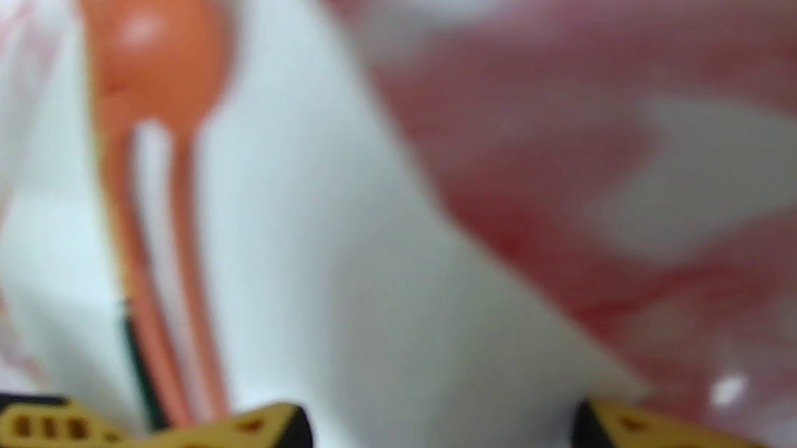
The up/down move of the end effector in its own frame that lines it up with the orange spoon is 0.062 metres up.
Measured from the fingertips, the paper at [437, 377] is 0.014 metres away.
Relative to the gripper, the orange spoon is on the left.
